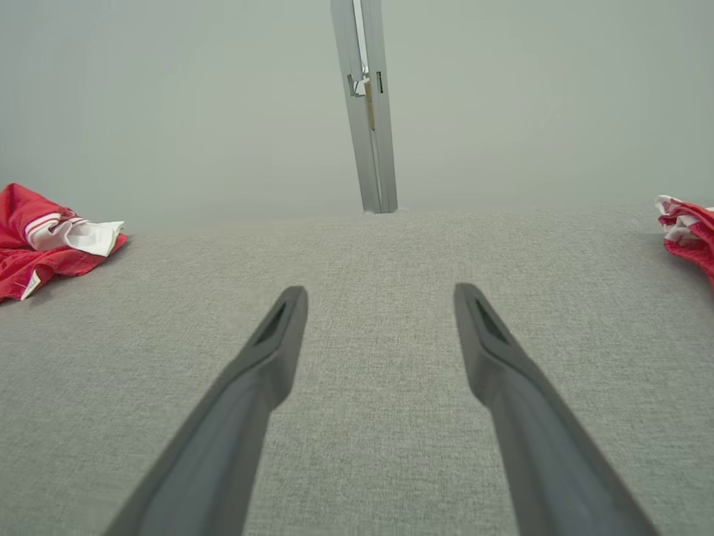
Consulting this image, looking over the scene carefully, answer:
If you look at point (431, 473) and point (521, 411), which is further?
point (431, 473)

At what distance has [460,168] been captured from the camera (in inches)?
27.69

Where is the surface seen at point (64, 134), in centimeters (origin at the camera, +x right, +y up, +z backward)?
(-66.3, 30.3, -83.0)

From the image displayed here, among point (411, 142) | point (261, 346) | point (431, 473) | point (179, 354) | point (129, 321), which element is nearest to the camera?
point (261, 346)

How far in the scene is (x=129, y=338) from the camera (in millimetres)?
308

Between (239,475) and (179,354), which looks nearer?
(239,475)

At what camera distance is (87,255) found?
0.426m

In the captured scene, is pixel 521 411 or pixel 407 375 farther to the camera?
pixel 407 375

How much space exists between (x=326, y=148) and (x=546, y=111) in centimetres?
40.4

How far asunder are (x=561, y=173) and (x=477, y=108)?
0.659ft

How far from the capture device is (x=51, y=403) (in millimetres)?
263

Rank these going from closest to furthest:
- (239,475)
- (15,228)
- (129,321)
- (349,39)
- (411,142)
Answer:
(239,475), (129,321), (15,228), (349,39), (411,142)

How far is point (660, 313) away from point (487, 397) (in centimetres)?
24.6

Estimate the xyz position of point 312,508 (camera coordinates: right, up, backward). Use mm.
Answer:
(-22, -119, -182)

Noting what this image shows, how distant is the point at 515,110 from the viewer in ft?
2.068

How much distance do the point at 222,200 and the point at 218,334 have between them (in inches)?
24.45

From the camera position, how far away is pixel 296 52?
2.126ft

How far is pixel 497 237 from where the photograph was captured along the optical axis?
365mm

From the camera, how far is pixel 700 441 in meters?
0.176

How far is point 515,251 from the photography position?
1.102ft

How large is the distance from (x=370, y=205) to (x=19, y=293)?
576 millimetres

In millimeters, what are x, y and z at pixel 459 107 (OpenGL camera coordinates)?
(183, 285, -646)

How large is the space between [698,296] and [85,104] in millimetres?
1048
